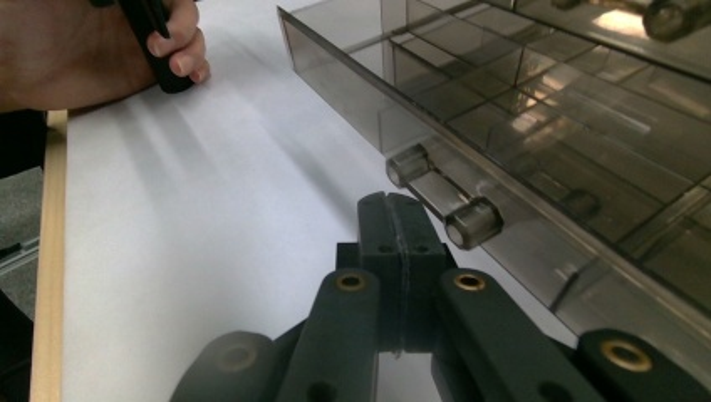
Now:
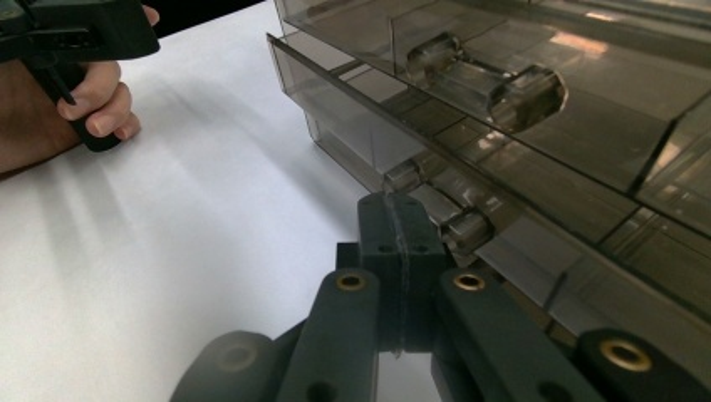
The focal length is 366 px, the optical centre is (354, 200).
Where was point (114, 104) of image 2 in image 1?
[194, 46]
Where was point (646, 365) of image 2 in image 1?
on the gripper
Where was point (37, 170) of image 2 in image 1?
[115, 107]
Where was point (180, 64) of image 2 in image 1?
[243, 18]
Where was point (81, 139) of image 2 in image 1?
[156, 80]
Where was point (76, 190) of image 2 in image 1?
[154, 125]
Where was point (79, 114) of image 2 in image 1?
[165, 51]
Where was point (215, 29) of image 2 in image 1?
out of view
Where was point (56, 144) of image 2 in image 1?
[133, 83]
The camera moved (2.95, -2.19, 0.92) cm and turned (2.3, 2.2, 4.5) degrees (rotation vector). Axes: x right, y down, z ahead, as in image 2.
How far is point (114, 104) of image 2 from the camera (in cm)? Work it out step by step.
Match in image 1: (194, 46)
Lens distortion: small
Without the rotation = (194, 46) rotated by (-2.3, -2.2, -4.5) degrees = (168, 74)
Shift in x = 168 - 114 = 54 px
Pixels from centre = 168 - 354 = -186 px
Depth = (focal length * move right - pixels from centre * move ahead) / shift = (366 * 2.95 - (-186) * 0.92) / 54 = (1079.7 - (-171.12)) / 54 = 1250.82 / 54 = 23.2 cm
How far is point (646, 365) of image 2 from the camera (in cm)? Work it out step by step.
Match in image 1: it moves with the camera, so can't triangulate
Depth ≈ 5.0 cm
